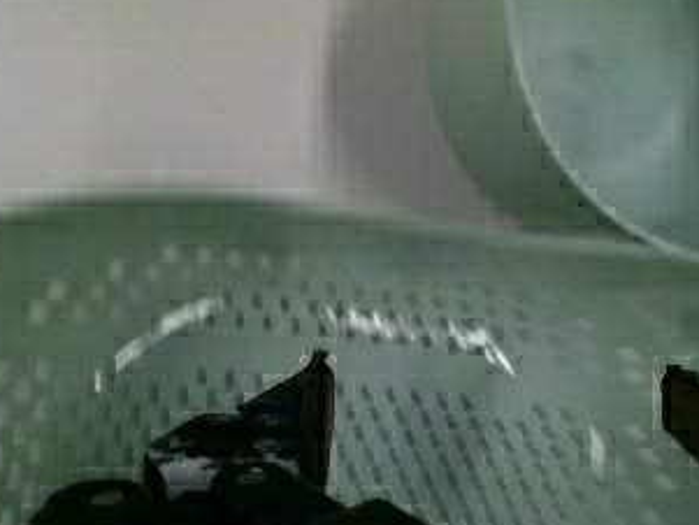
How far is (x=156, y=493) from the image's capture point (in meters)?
0.101

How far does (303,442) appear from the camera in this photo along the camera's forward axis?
0.385ft

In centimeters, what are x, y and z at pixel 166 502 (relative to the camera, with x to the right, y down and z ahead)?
(-2.5, 3.3, 10.0)

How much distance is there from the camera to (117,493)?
9.8 cm

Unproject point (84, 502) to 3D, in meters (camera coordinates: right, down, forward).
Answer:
(-0.036, 0.032, 0.097)

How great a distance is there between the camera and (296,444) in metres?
0.116

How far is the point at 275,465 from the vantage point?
0.106 meters

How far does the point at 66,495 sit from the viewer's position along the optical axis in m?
0.100

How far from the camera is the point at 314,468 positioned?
0.121 meters

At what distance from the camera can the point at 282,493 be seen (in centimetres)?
10.0

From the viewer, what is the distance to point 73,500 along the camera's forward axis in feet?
0.323
